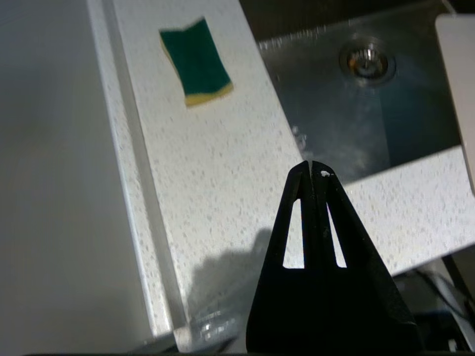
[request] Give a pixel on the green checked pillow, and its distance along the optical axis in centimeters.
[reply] can't see any green checked pillow
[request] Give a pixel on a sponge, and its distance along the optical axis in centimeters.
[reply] (197, 61), 35.9cm
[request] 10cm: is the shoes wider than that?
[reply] no shoes in view
